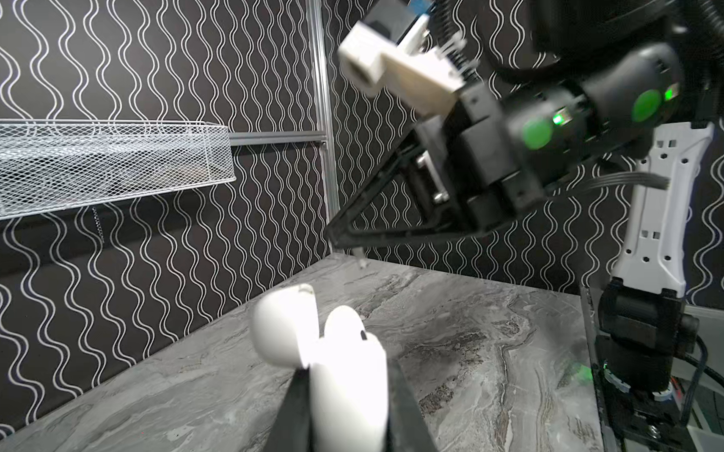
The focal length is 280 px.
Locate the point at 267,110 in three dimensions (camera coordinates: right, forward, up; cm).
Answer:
(-27.7, 81.0, 31.5)

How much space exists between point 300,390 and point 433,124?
134 millimetres

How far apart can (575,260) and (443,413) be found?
1.658 feet

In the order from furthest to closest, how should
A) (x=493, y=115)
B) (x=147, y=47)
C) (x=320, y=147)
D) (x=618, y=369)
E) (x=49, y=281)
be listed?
(x=320, y=147)
(x=147, y=47)
(x=49, y=281)
(x=618, y=369)
(x=493, y=115)

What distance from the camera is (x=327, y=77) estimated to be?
0.95 m

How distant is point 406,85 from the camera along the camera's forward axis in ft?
0.57

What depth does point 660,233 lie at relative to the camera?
0.35 m

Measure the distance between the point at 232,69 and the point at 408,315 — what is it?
714 mm

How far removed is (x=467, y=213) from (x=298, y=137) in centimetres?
81.7

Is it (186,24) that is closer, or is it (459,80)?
(459,80)

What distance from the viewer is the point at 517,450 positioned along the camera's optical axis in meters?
0.36

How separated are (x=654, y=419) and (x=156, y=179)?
774 mm

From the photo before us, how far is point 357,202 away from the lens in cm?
17.0

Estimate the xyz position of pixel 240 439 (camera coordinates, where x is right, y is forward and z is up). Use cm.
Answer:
(-16.6, 38.9, -27.0)

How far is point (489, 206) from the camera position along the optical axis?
0.14 metres

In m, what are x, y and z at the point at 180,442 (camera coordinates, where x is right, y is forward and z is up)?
(-0.247, 0.388, -0.275)

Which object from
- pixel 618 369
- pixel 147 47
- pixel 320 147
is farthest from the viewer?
pixel 320 147

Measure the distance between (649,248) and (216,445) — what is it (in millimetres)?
602

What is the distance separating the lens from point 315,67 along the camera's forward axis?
3.065 ft

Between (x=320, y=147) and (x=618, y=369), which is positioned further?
(x=320, y=147)

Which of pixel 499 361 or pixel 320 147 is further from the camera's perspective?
pixel 320 147

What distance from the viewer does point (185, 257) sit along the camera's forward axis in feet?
2.13

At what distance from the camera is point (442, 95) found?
16.4cm
